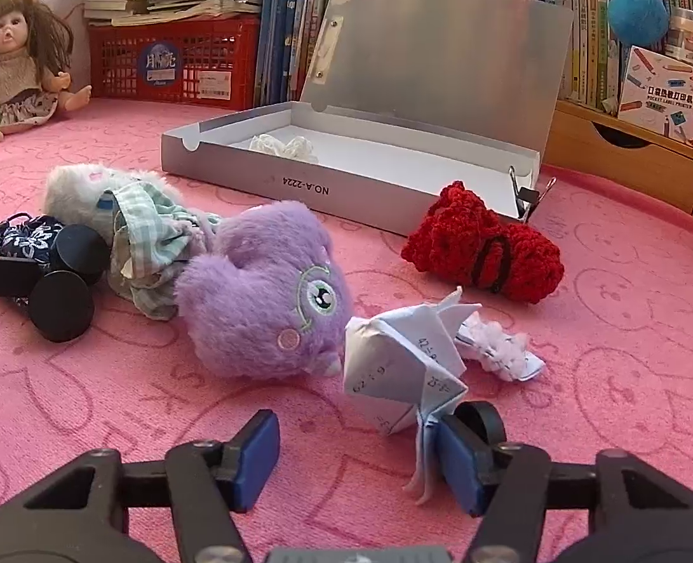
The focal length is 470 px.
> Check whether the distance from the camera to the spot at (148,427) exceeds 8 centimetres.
Yes.
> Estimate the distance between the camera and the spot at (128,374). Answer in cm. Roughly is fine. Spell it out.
Eighteen centimetres.
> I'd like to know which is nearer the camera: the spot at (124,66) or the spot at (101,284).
The spot at (101,284).
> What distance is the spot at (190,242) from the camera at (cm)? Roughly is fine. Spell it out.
Twenty centimetres.
